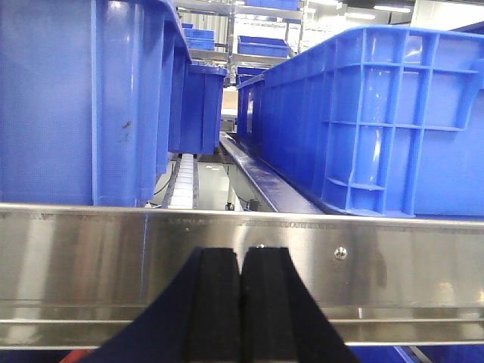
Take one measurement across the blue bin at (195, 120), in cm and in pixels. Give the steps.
True size ≈ 18.9 cm
Opposite edges: (192, 152), (202, 65)
Apparent size = sqrt((202 - 192)^2 + (152 - 65)^2) = 88 px
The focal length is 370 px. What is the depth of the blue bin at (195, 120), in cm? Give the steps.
Depth = focal length * true size / apparent size = 370 * 18.9 / 88 = 79.5 cm
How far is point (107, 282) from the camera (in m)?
0.241
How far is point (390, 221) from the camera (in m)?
0.278
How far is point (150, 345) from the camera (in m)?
0.070
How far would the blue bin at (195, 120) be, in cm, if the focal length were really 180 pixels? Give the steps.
Depth = focal length * true size / apparent size = 180 * 18.9 / 88 = 38.7 cm
